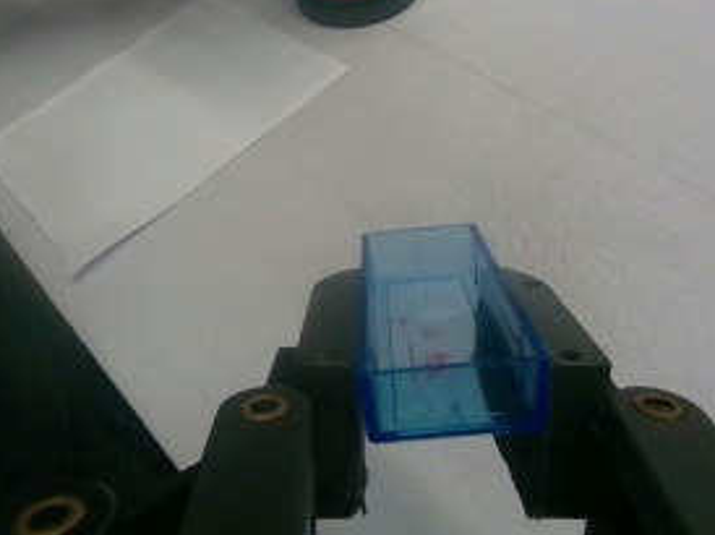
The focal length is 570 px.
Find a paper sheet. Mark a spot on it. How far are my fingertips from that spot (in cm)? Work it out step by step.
Where the fingertips would meet: pixel (419, 316), depth: about 11.2 cm
Paper sheet: pixel (116, 147), depth: about 25.9 cm
Forward = object depth - fingertip depth = 25.9 - 11.2 = 14.7 cm
Right of the fingertips: about -12.7 cm
Down from the fingertips: about -6.9 cm
Straight-line distance = sqrt(forward^2 + right^2 + down^2) = sqrt(14.7^2 + (-12.7)^2 + (-6.9)^2) = 20.6 cm
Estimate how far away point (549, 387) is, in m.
0.07
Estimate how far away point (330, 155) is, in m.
0.24
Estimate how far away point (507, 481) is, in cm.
16.6
